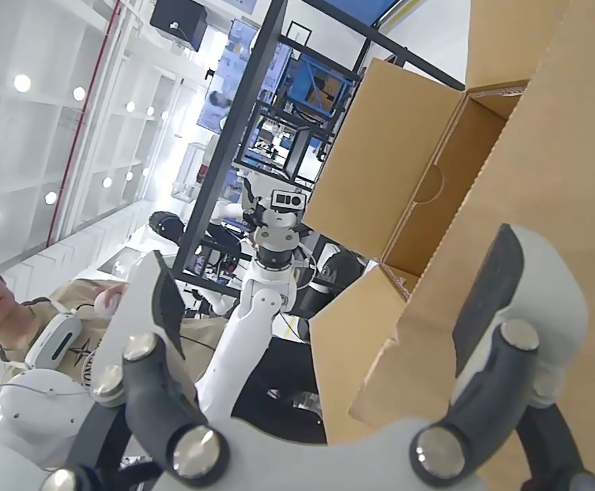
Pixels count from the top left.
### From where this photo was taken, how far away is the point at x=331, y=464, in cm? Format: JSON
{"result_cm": 5.8}

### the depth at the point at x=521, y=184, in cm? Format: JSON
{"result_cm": 11.5}

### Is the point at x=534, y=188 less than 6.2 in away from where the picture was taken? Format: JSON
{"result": true}

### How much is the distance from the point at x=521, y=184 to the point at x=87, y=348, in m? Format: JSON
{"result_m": 1.075}

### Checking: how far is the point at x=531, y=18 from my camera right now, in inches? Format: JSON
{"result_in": 8.9}

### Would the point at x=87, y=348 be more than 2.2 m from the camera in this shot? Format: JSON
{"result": false}

